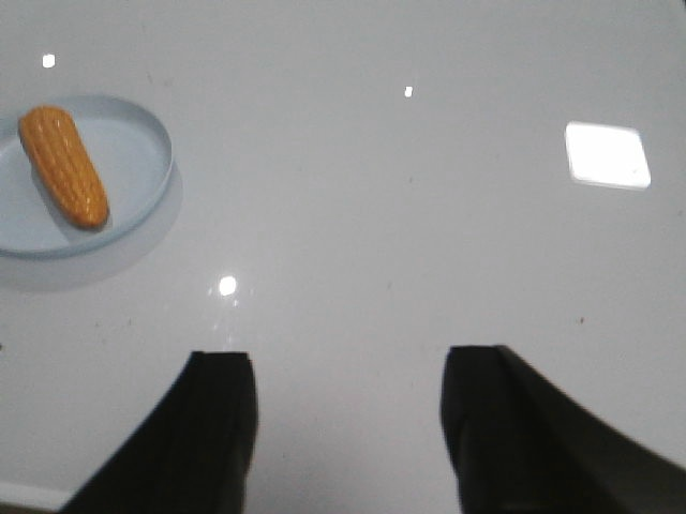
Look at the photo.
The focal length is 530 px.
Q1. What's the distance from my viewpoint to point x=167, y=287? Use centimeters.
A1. 41.1cm.

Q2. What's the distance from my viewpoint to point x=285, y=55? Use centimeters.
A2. 60.5cm.

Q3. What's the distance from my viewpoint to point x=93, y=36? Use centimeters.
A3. 61.0cm.

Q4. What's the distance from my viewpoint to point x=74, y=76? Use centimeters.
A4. 56.6cm.

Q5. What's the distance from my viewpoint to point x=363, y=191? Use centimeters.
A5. 48.1cm.

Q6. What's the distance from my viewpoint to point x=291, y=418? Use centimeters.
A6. 35.3cm.

